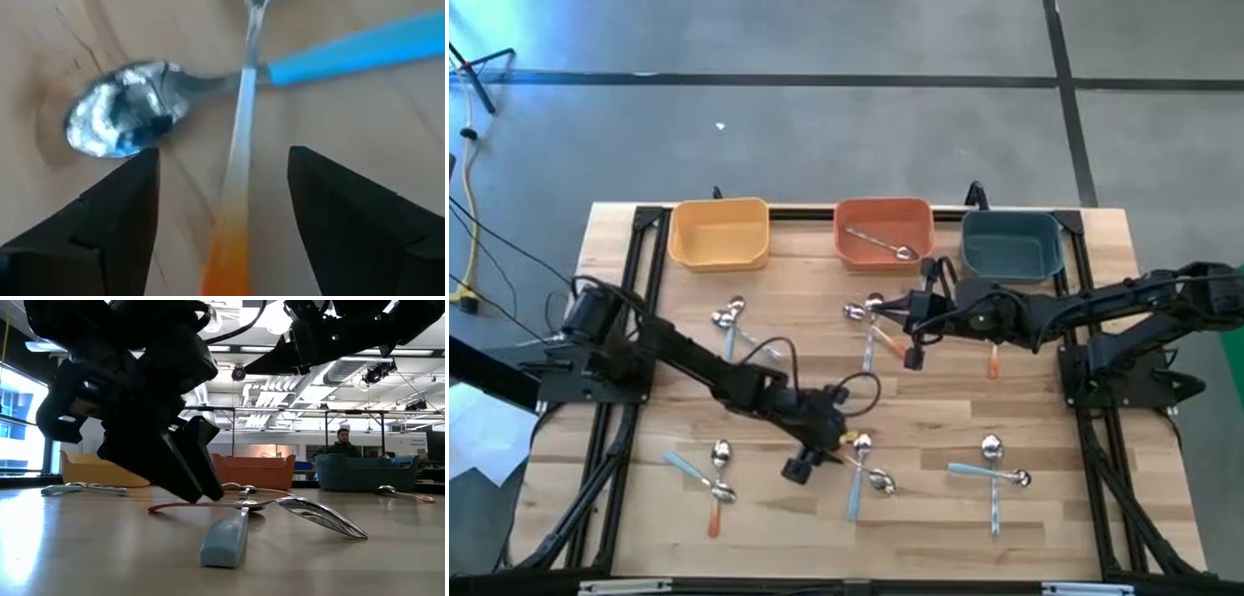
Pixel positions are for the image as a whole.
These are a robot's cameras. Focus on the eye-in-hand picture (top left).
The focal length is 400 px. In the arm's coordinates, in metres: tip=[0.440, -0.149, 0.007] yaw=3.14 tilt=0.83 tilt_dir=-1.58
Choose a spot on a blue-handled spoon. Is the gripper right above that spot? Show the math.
Blue-handled spoon: at (375, 44)
Going straight down, the gripper lands at: (226, 176)
Offset right in the picture ≈ 0.049 m
Offset up in the picture ≈ 0.042 m
Picture right, in the arm's axes = (cos(yaw), sin(yaw)) = (cos(3.14), sin(3.14)) = (-1.000, 0.002)
Picture up, in the arm's axes = (-sin(yaw), cos(yaw)) = (-0.002, -1.000)
Move = offset right * picture right + offset up * picture up = 0.049 * (-1.000, 0.002) + 0.042 * (-0.002, -1.000) = (-0.049, -0.042) m
Goal = tip + move = (0.440, -0.149) + (-0.049, -0.042) = (0.391, -0.191) m
Distance to move = sqrt((-0.049)^2 + (-0.042)^2) = 0.065 m
Lined up (within 0.02 m)? 0.065 >= 0.02, so no
